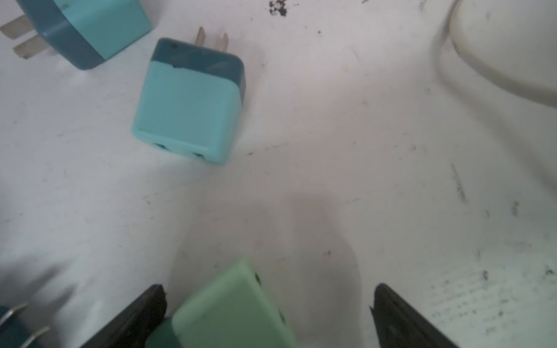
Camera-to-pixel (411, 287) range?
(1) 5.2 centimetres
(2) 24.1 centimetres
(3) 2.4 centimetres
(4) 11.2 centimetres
4
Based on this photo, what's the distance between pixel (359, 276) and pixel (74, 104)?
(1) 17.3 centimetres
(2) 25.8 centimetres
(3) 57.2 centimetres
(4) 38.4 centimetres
1
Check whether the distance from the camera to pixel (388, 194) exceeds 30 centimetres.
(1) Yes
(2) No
2
